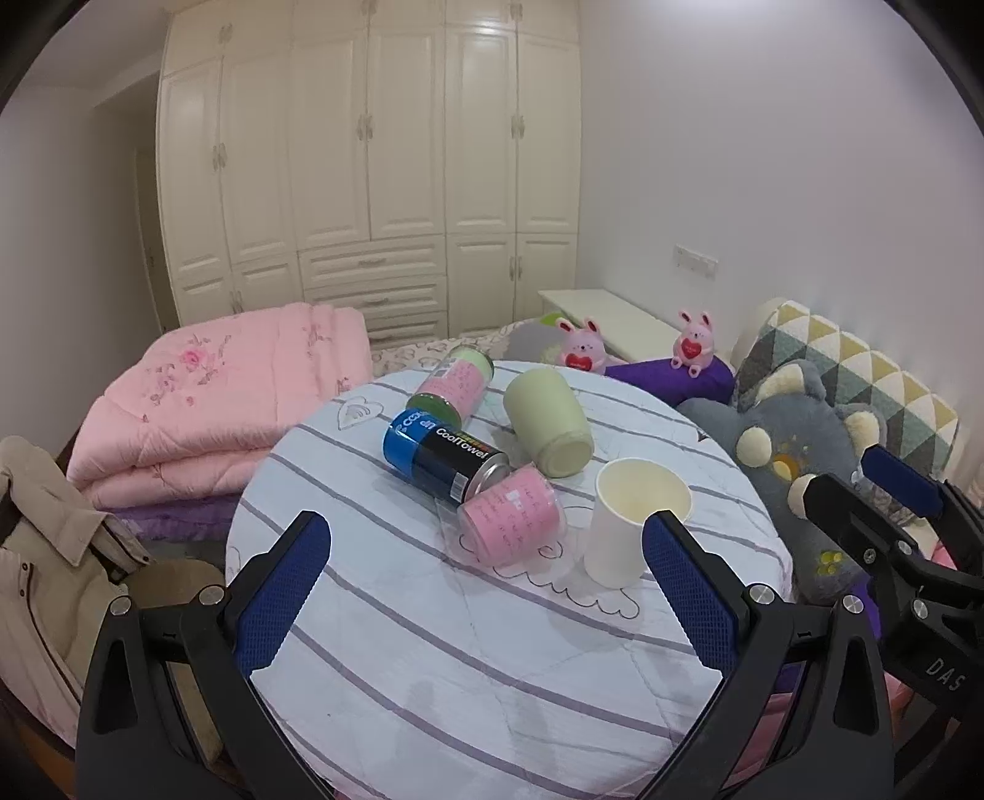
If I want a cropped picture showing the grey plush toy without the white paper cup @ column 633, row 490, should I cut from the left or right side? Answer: Left.
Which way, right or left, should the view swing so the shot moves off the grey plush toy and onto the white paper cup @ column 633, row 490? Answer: Left.
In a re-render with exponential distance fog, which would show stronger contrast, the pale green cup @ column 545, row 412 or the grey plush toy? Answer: The pale green cup.
